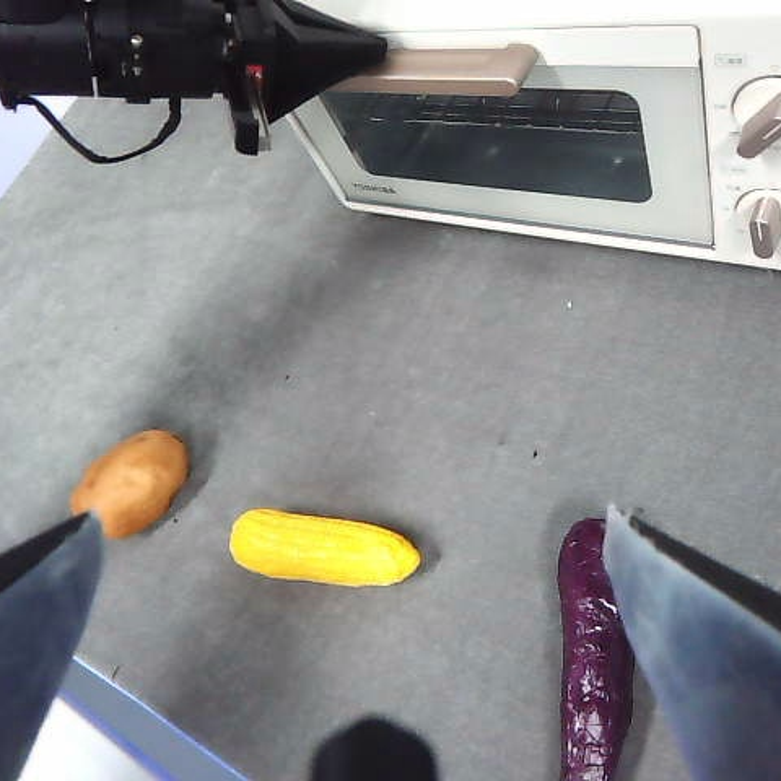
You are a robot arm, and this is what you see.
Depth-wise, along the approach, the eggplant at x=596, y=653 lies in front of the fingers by 185 mm.
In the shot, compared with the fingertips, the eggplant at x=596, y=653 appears lower.
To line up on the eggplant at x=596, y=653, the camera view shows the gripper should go down.
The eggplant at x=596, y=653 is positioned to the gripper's right.
